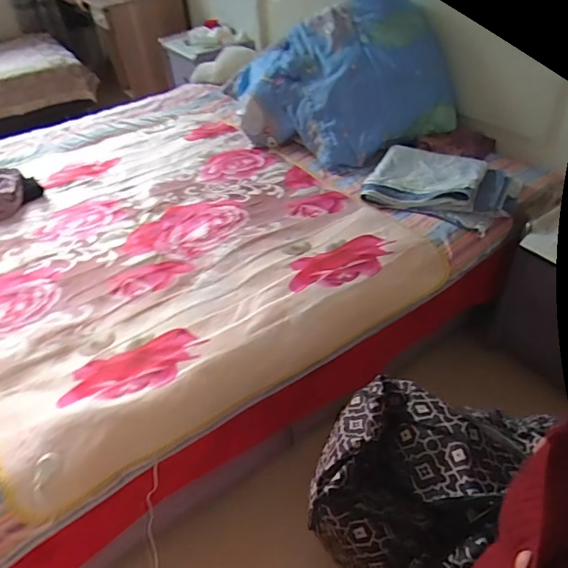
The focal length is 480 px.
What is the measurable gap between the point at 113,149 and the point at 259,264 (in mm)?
1088

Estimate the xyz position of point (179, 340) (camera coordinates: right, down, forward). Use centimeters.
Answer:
(-25.6, 13.9, 117.2)

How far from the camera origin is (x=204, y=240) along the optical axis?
1501 mm

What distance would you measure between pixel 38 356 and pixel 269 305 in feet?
1.891

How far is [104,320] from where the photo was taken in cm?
126.7

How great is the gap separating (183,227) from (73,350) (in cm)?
54.7

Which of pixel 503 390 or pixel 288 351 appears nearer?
pixel 288 351

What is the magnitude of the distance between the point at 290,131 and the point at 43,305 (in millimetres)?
1165

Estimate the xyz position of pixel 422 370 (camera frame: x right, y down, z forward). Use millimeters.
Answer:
(528, 329, 1827)

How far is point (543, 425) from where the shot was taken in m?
0.985

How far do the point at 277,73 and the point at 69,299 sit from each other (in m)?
1.175

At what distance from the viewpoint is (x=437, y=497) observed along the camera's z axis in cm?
84.2

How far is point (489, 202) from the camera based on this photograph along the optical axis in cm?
147.1

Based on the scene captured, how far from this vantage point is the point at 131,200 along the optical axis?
5.643 ft

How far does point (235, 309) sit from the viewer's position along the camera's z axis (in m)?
1.258

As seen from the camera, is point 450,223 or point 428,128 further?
point 428,128

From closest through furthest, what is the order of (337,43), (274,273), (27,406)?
(27,406) < (274,273) < (337,43)

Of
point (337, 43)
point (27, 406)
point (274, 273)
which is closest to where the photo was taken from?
point (27, 406)

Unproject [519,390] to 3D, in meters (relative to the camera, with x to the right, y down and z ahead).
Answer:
(0.910, 0.412, 1.848)

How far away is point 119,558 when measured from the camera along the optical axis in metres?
1.165

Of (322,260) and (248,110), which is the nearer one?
(322,260)

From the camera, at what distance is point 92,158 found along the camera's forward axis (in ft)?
6.785

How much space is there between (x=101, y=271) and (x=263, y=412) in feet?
2.096
